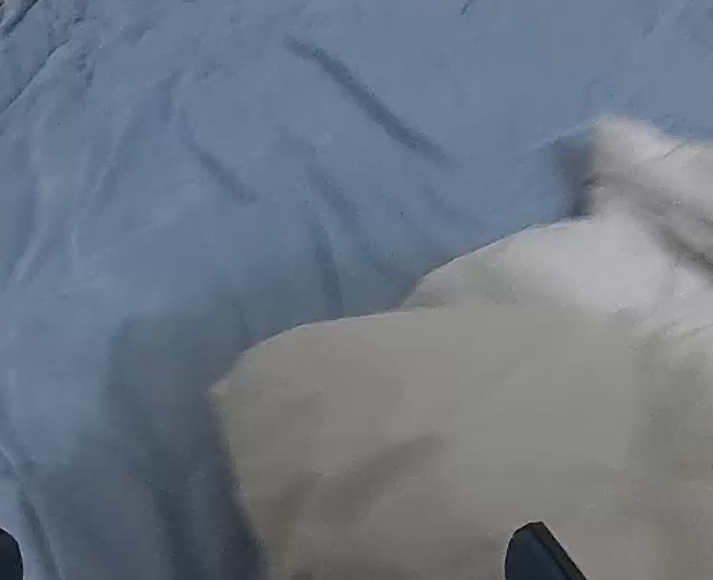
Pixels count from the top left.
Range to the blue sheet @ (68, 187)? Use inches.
Approx. 18.1 inches
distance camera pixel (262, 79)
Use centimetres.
Approx. 56.2 centimetres
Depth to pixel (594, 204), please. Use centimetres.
Approx. 37.7 centimetres
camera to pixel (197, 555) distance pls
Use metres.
Approx. 0.240 metres
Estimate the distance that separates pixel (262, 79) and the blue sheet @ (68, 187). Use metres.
Approx. 0.217 metres
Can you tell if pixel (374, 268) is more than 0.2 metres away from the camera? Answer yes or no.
Yes
